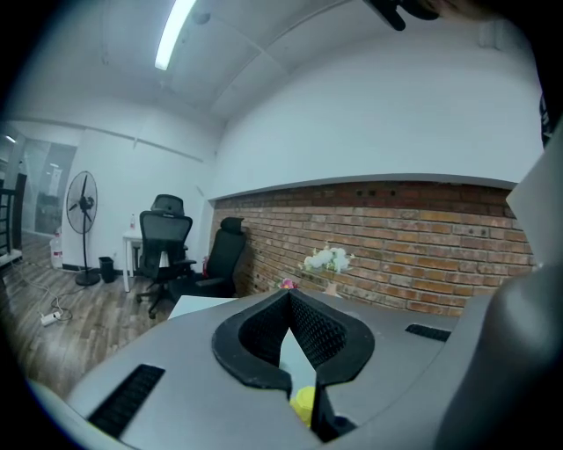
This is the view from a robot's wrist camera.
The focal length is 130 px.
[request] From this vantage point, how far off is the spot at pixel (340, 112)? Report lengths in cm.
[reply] About 71.8 centimeters.
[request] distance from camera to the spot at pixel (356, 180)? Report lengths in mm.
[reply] Close to 701 millimeters.
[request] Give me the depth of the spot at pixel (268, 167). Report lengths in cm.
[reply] Its depth is about 111.7 centimeters.
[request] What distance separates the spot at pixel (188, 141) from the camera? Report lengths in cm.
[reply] It's 185.1 centimeters away.
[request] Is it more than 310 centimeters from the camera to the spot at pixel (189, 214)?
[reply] Nope.
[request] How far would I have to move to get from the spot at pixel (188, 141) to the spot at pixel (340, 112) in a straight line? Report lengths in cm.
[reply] About 251.4 centimeters.
